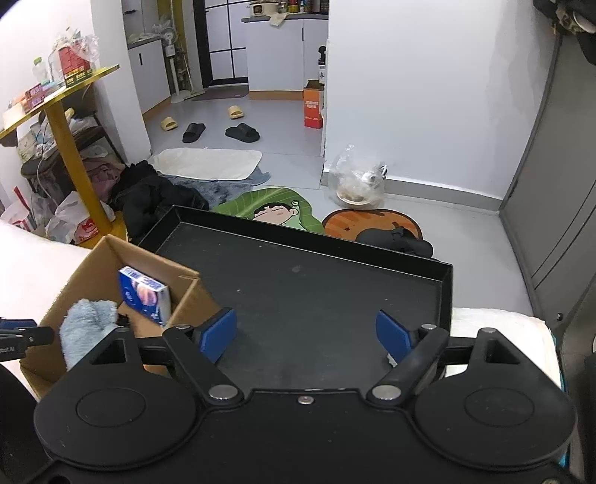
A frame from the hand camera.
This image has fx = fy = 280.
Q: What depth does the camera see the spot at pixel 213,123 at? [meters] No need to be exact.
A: Looks like 1.80 meters.
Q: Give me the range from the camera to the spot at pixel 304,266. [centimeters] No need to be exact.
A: Somewhere near 34 centimeters.
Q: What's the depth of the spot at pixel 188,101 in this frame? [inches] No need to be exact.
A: Its depth is about 89 inches.
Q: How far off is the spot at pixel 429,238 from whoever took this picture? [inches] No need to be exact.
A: Roughly 40 inches.
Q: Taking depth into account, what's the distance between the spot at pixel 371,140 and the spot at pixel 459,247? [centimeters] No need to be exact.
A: Approximately 56 centimeters.
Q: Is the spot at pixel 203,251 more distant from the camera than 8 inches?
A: yes
